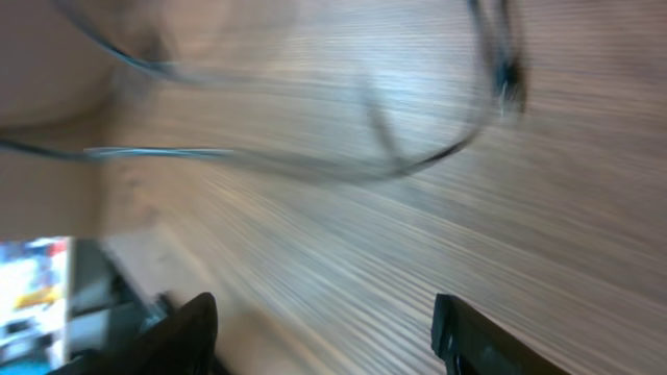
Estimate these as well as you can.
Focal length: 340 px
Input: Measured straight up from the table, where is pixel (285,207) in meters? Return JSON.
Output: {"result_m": 0.000}
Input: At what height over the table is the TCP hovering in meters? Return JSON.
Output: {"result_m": 0.145}
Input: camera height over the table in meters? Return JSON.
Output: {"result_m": 0.214}
